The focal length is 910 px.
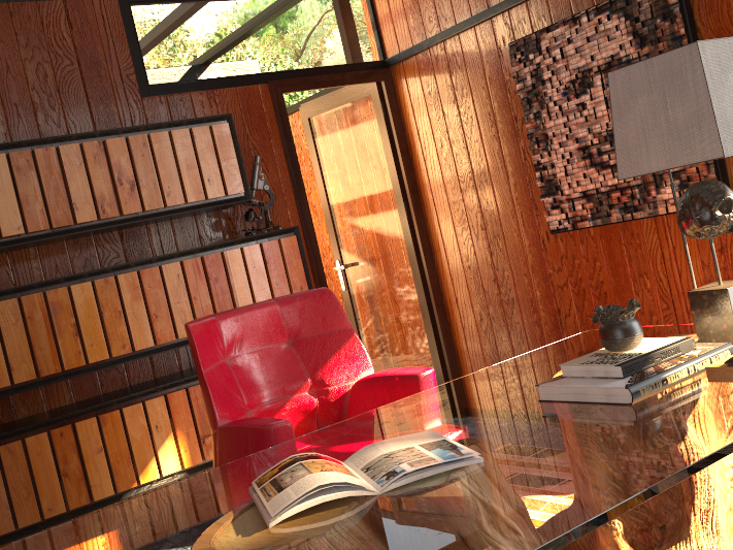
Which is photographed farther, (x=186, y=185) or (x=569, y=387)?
(x=186, y=185)

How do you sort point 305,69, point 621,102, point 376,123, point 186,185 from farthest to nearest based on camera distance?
point 376,123 > point 305,69 > point 186,185 > point 621,102

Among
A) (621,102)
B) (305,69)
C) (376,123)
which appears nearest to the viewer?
(621,102)

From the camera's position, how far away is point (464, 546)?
134cm

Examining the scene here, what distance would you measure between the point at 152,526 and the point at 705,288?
146 centimetres

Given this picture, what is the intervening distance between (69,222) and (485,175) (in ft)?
6.41

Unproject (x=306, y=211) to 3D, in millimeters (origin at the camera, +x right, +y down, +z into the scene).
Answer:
(-294, -315, 4499)

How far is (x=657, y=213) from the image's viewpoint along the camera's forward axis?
11.7ft

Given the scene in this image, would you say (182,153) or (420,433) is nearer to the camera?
(420,433)

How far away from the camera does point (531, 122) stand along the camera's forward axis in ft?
13.2

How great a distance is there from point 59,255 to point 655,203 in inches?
96.1

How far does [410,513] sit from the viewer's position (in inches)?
60.8

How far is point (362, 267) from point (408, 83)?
1109 mm

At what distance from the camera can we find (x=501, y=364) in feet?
8.91

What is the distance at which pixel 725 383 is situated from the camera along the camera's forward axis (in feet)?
6.25

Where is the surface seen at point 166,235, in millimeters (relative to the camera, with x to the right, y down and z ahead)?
(-895, -176, 4103)

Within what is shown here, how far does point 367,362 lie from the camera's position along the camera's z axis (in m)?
3.11

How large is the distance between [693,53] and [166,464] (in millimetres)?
2567

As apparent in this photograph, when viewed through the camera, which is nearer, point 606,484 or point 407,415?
point 606,484

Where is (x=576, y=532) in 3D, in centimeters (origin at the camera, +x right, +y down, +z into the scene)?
(30, 37, 131)

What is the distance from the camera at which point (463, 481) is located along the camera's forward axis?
5.42ft

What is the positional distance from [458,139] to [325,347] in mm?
1767

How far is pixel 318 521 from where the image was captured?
162 cm
